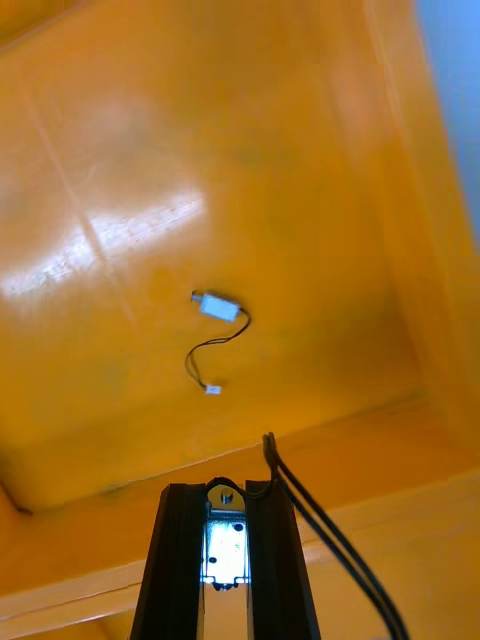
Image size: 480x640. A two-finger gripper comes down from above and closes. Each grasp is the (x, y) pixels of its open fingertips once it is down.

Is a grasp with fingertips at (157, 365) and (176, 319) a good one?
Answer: No

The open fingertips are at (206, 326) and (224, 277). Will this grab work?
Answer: Yes

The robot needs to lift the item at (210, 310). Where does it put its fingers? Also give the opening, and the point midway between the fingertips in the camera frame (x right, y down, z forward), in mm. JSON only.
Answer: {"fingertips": [[206, 327], [223, 276]], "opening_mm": 33, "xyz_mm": [-9, -4, 230]}

